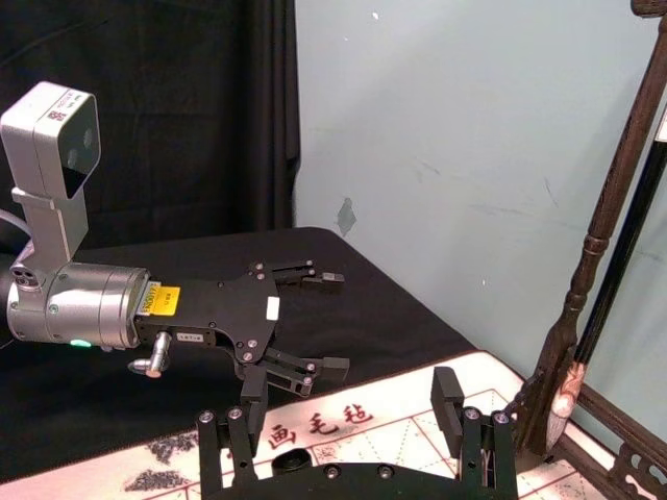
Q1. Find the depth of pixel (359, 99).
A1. around 66.0 cm

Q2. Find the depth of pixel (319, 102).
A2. around 78.4 cm

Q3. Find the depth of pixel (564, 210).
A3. around 37.8 cm

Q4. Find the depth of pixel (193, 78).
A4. around 80.1 cm

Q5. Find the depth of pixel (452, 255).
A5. around 52.0 cm

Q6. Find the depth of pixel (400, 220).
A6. around 60.9 cm

